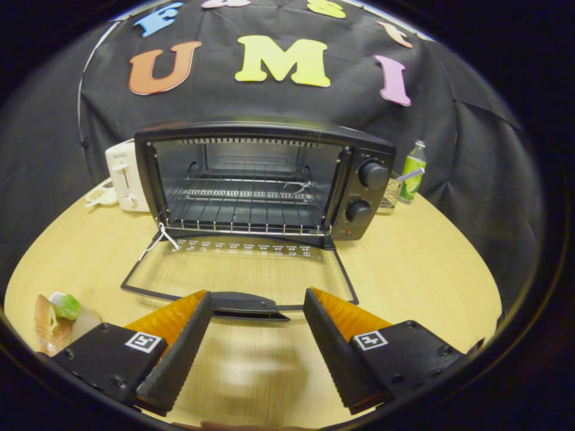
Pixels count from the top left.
> 56 cm — is the spot at pixel 166,185 closer than that to the camera? Write 1 for yes and 0 for no.
1
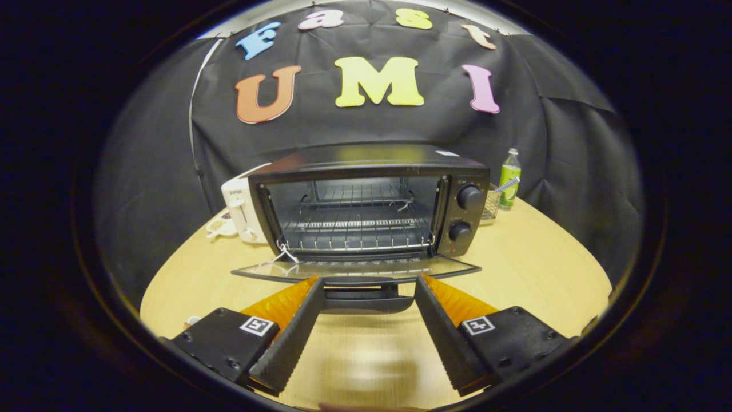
> 40 cm — is the spot at pixel 489,261 closer than that to the camera? Write 1 for yes and 0 for no.
1
